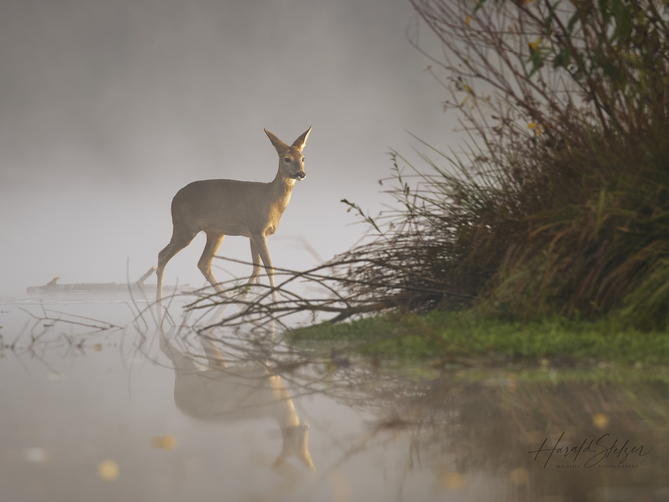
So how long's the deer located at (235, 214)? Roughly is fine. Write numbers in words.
one hundred ten centimetres
